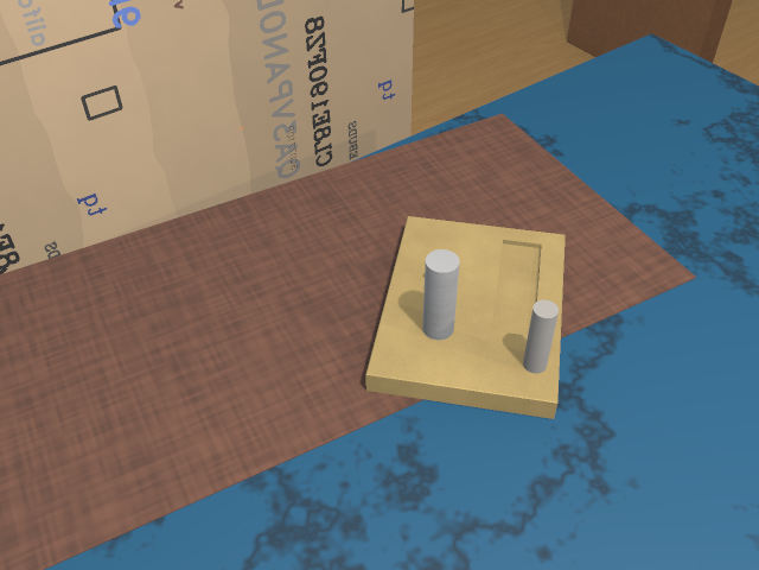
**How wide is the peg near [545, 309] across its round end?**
12 millimeters.

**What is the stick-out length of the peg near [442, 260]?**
49 millimeters.

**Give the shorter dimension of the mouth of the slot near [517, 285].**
23 millimeters.

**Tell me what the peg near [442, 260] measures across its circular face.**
17 millimeters.

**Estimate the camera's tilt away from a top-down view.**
45°.

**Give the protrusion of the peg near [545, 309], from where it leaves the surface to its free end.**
41 millimeters.

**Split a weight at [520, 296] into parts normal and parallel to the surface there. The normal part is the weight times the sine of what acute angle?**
90°.

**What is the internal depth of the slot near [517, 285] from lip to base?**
3 millimeters.

